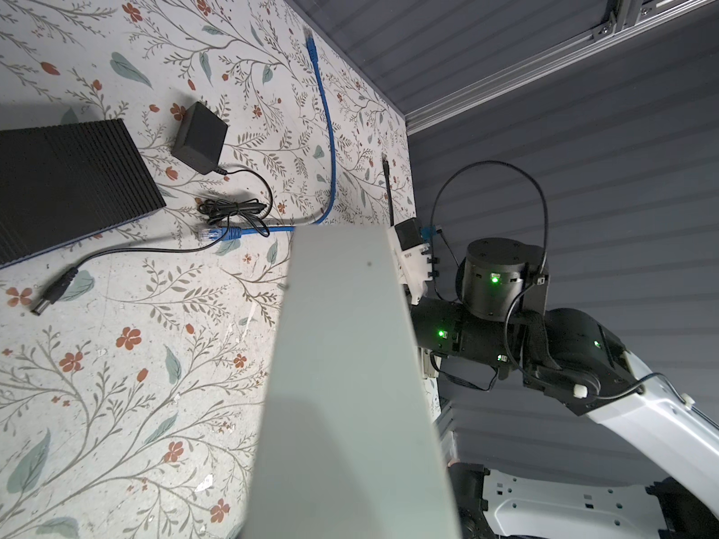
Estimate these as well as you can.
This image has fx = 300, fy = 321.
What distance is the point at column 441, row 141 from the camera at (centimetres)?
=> 84.2 cm.
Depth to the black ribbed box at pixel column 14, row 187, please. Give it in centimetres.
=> 16.3 cm.
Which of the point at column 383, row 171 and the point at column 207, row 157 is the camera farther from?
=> The point at column 383, row 171.
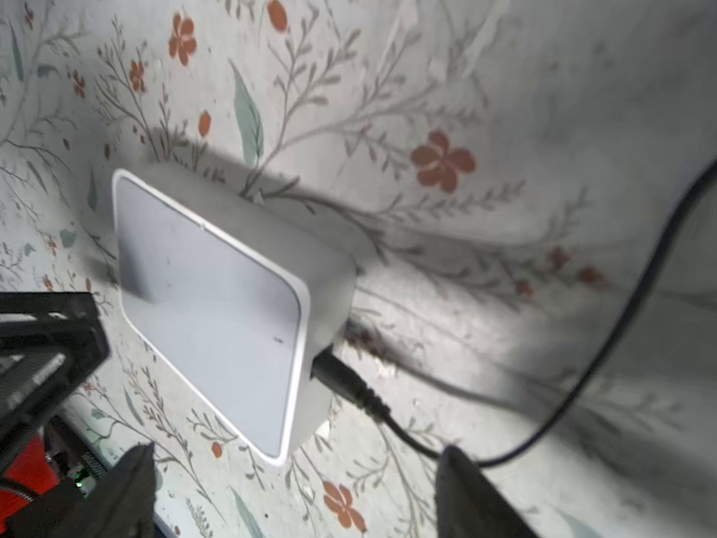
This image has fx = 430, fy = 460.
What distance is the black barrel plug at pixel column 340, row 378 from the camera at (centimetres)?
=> 12.4 cm.
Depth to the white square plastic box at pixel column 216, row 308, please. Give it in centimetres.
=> 13.6 cm.
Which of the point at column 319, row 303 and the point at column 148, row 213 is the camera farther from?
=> The point at column 148, row 213.
